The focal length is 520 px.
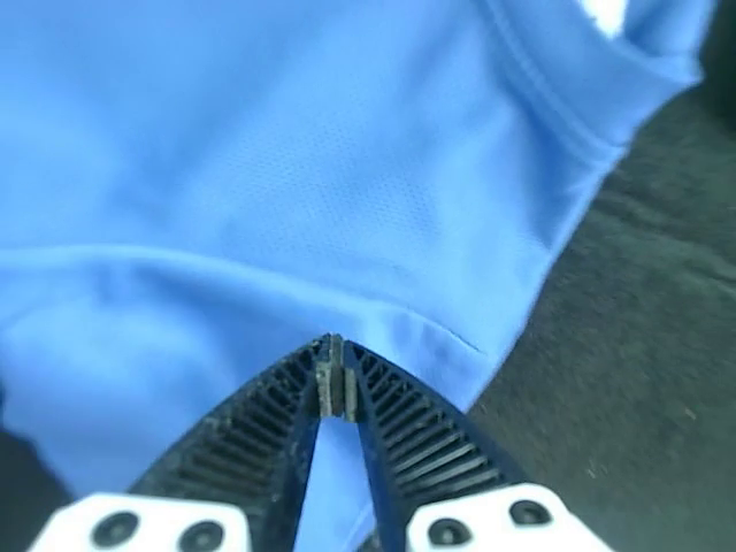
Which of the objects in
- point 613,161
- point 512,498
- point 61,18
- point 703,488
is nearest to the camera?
point 512,498

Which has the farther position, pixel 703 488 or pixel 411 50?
pixel 703 488

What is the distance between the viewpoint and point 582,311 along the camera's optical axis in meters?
0.16

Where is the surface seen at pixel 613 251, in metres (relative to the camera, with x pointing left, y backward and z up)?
(-0.075, -0.157, 0.005)

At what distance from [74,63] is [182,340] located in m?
0.07

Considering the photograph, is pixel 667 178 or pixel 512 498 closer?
pixel 512 498

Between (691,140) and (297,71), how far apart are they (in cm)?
11.4

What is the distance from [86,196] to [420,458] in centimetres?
10.2

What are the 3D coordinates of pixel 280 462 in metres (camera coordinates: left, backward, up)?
(0.014, -0.089, -0.033)

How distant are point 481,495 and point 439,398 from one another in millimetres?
26

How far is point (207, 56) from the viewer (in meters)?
0.13

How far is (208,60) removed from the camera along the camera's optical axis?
12.9 centimetres

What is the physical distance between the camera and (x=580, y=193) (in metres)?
0.15

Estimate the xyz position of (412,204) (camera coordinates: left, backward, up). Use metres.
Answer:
(-0.013, -0.140, 0.017)

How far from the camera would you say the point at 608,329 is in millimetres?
162

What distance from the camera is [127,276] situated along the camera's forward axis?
0.439 ft

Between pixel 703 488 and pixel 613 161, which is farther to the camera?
pixel 703 488

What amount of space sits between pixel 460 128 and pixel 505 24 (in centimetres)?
2.7

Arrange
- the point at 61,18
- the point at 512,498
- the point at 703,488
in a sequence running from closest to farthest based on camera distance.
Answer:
1. the point at 512,498
2. the point at 61,18
3. the point at 703,488

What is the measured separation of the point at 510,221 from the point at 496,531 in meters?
0.09

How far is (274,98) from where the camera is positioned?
13.2 cm

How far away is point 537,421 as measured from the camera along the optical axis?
0.547 ft

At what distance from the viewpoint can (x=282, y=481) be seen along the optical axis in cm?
8.6
